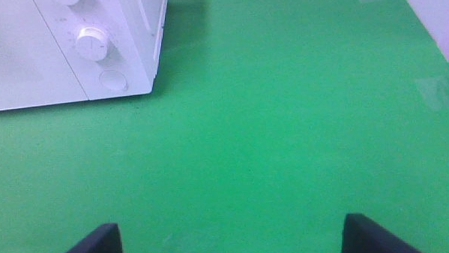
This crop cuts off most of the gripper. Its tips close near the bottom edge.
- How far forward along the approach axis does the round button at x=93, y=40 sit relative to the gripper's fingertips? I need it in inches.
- 14.4in
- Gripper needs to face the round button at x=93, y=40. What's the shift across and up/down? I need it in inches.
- Left by 5.8in; up by 1.2in
